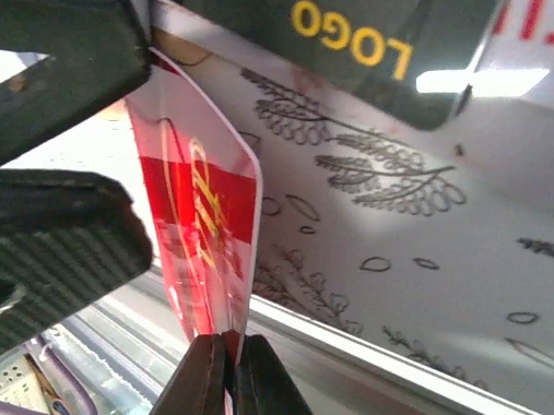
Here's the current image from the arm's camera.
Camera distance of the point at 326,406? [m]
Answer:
Approximately 0.107 m.
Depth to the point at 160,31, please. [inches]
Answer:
Approximately 2.9 in.
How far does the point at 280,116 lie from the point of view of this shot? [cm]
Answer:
Approximately 6.8 cm.
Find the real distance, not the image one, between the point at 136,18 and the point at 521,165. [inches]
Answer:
Approximately 2.2 in.
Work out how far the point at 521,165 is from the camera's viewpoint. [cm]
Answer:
Approximately 4.8 cm.
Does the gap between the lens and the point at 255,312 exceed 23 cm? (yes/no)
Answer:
No.
